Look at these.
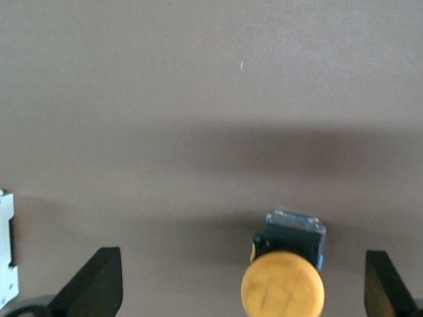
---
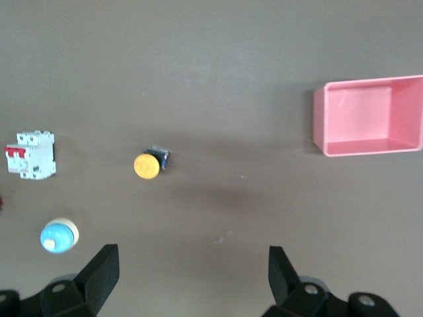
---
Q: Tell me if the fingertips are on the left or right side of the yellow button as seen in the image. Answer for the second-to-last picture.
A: left
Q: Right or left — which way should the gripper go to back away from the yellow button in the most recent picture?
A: right
